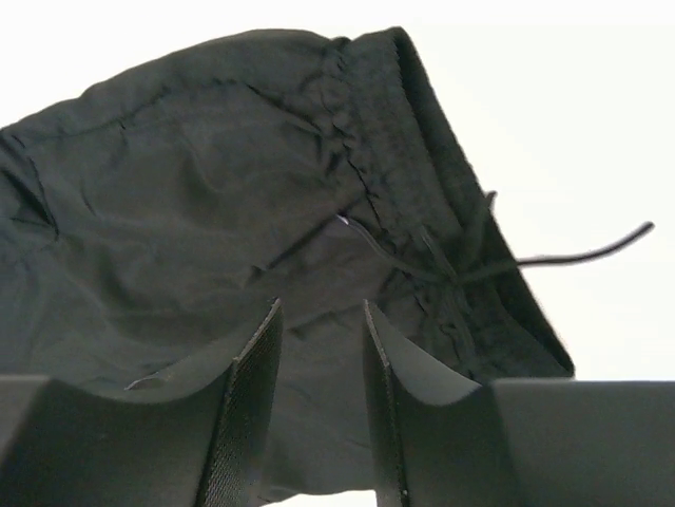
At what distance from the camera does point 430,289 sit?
0.248 metres

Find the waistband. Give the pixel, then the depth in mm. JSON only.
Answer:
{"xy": [379, 127], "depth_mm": 217}

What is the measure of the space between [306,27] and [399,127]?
84 millimetres

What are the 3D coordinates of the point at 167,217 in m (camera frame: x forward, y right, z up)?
(0.280, -0.116, 0.029)

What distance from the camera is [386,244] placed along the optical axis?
24.4 cm

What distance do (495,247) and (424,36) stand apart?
12.1cm

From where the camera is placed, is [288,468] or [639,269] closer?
[639,269]

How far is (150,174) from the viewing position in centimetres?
27.5

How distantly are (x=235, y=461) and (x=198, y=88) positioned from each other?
223mm

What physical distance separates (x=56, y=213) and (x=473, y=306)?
0.321 metres

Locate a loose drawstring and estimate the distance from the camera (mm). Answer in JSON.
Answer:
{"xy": [570, 259], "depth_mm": 237}

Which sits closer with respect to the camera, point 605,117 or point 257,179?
point 605,117

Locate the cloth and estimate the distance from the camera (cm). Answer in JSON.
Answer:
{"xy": [212, 157], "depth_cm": 25.6}

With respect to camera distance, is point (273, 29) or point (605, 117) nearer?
point (605, 117)

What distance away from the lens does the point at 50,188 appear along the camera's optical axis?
1.038 feet

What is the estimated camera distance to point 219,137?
249 millimetres

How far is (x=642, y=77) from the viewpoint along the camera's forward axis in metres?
0.192

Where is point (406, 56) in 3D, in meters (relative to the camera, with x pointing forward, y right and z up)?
(0.212, 0.035, 0.105)

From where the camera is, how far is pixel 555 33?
19.7 centimetres

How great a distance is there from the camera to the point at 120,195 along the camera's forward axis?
0.952 feet
